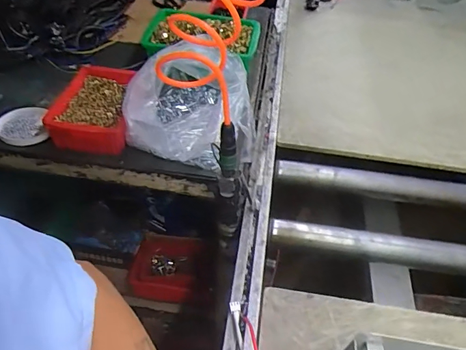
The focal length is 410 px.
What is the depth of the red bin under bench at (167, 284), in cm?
97.1
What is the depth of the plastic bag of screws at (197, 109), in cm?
74.9
